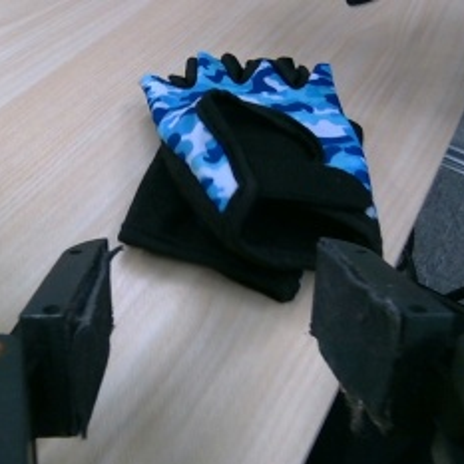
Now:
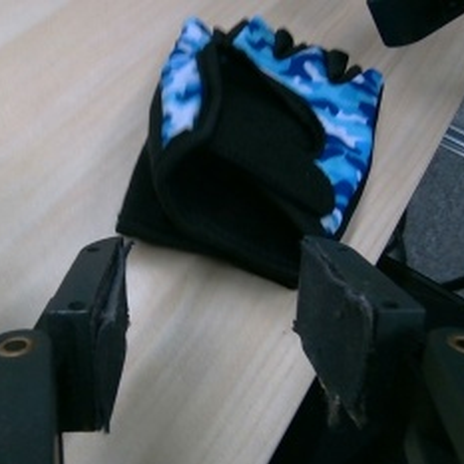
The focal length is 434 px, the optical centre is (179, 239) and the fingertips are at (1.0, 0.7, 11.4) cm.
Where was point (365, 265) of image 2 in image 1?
[387, 268]
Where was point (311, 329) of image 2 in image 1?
[330, 333]
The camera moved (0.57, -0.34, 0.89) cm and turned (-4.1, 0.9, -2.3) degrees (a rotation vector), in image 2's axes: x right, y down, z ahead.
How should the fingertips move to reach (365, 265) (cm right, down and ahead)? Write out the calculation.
Match in image 1: (387, 268)
Lens distortion: small
Corrected for the turn = (387, 268) rotated by (4.1, -0.9, 2.3) degrees = (377, 245)
Shift in y = 245 - 265 = -20 px
Pixels from centre = 245 - 239 = 6 px
Depth = (focal length * move down - pixels from centre * move ahead) / shift = (434 * (-0.34) - 6 * 0.89) / (-20) = (-147.56 - 5.34) / (-20) = -152.9 / (-20) = 7.6 cm
Right of the camera = (x - centre x) * depth / focal length = (365 - 179) * 7.6 / 434 = 3.3 cm
Down from the camera = (y - centre y) * depth / focal length = (265 - 239) * 7.6 / 434 = 0.5 cm
Offset = (right, down, depth) - fingertips = (3.3, 0.5, 7.6) - (1.0, 0.7, 11.4) = (2.3, -0.2, -3.8) cm
Would the fingertips close on that exact spot? maybe
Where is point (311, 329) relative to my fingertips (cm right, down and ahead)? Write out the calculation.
Match in image 1: (330, 333)
Lens distortion: small
Corrected for the turn = (330, 333) rotated by (4.1, -0.9, 2.3) degrees = (317, 306)
Shift in y = 306 - 329 = -23 px
Pixels from centre = 306 - 239 = 67 px
Depth = (focal length * move down - pixels from centre * move ahead) / shift = (434 * (-0.34) - 67 * 0.89) / (-23) = (-147.56 - 59.63) / (-23) = -207.19 / (-23) = 9.0 cm
Right of the camera = (x - centre x) * depth / focal length = (311 - 179) * 9.0 / 434 = 2.7 cm
Down from the camera = (y - centre y) * depth / focal length = (329 - 239) * 9.0 / 434 = 1.9 cm
Offset = (right, down, depth) - fingertips = (2.7, 1.9, 9.0) - (1.0, 0.7, 11.4) = (1.7, 1.2, -2.4) cm
Would the fingertips close on that exact spot? maybe
